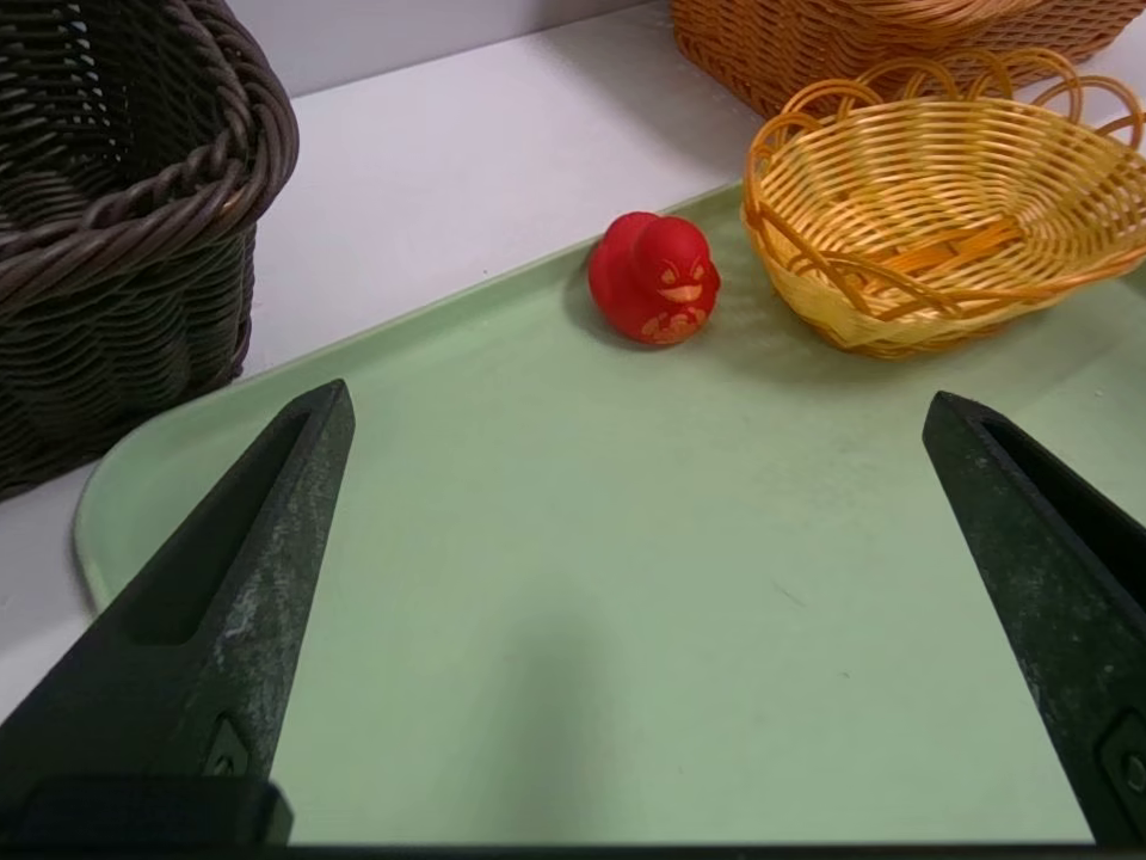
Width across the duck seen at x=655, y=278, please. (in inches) Roughly 1.9 inches.
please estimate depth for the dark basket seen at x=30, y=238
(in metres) Roughly 0.153 metres.
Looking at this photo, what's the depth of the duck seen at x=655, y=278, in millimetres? Roughly 255 millimetres.
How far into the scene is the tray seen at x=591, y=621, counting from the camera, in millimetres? Roughly 216 millimetres.
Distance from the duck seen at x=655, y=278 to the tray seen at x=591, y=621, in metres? Roughly 0.113 metres.
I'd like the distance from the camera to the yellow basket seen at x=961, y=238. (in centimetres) Roughly 30.3 centimetres.
